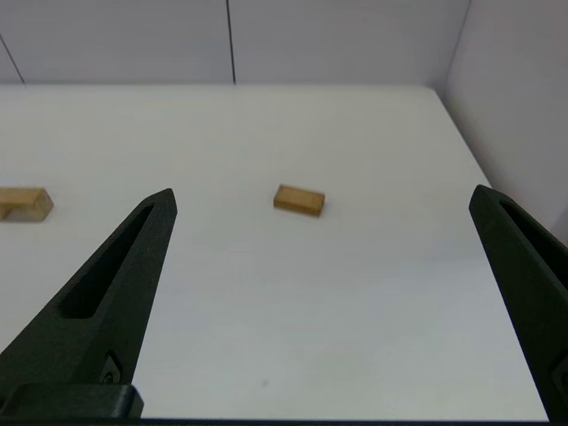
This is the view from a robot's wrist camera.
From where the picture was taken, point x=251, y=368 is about 32 cm away.
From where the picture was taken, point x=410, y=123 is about 61 cm away.
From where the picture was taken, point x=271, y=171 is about 52 cm away.
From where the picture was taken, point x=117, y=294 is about 8 cm away.
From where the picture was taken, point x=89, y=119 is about 62 cm away.
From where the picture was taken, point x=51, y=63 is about 68 cm away.
